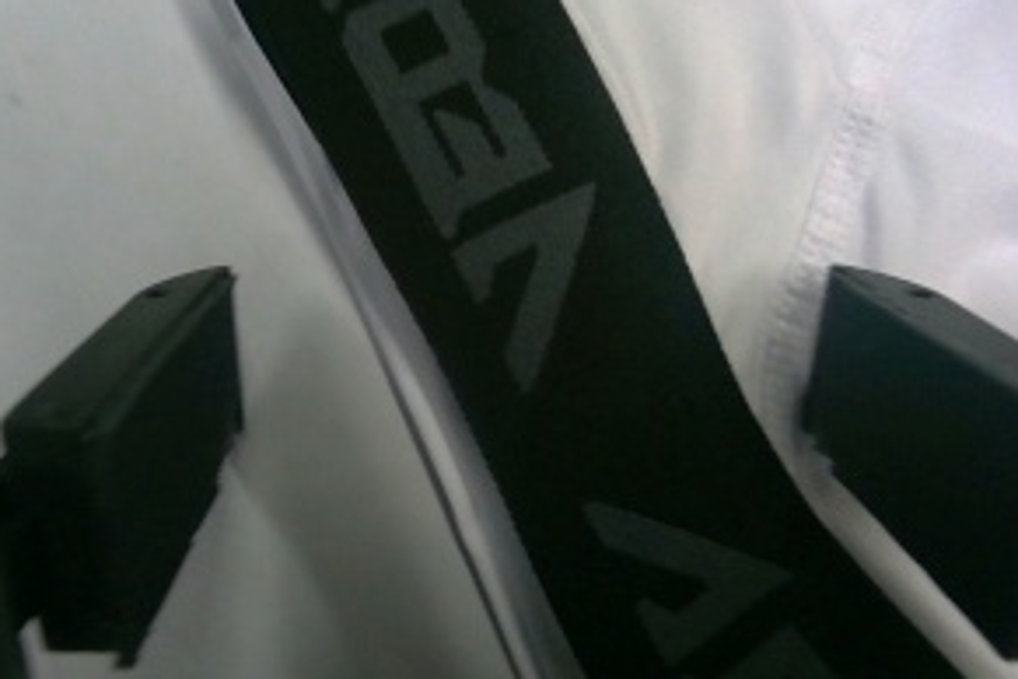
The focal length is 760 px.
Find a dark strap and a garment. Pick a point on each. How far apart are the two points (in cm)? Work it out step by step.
Dark strap: at (704, 589), depth ≈ 7.9 cm
Garment: at (883, 22), depth ≈ 11.0 cm
Gap in the image plane ≈ 7.8 cm
Depth gap = 11.0 - 7.9 = 3.1 cm
Straight-line distance = sqrt(gap in the image plane^2 + depth gap^2) = sqrt(7.8^2 + 3.1^2) = 8.4 cm
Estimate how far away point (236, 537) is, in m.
0.100
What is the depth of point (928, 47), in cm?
11.0
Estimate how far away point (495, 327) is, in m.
0.085
